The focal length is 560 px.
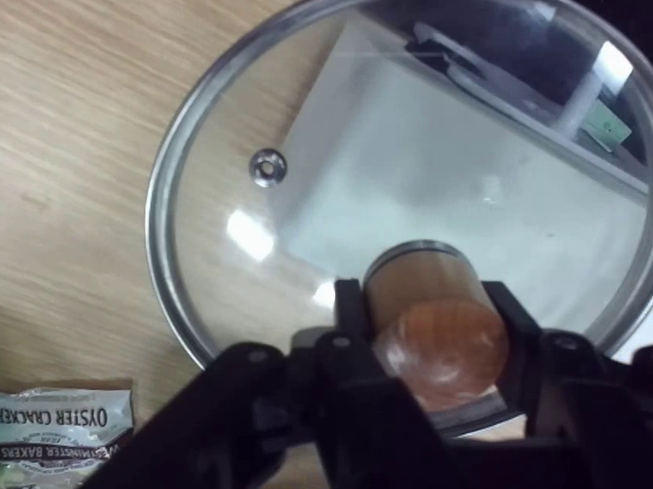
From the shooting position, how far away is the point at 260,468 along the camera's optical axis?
0.386ft

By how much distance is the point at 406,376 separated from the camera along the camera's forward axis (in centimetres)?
14.3

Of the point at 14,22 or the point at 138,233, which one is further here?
the point at 138,233

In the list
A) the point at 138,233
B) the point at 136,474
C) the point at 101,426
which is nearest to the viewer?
the point at 136,474

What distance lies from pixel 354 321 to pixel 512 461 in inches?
2.17

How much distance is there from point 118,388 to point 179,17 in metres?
0.211

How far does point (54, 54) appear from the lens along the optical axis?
0.231 meters

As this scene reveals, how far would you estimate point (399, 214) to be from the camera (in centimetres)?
22.3

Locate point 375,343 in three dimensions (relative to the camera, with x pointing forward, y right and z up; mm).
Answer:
(146, 13, -26)

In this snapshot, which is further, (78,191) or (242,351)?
(78,191)

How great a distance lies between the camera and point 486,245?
0.731ft

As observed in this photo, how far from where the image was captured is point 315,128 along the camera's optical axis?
22.1 centimetres

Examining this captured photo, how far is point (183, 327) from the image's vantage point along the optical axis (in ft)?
0.700

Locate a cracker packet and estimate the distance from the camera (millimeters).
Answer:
[49, 437], 322 millimeters

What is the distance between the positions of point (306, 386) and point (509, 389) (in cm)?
5.8

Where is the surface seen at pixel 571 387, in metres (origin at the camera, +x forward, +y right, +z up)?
(0.103, 0.045, -0.026)

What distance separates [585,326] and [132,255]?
20.9 cm

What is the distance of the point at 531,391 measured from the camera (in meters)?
0.134
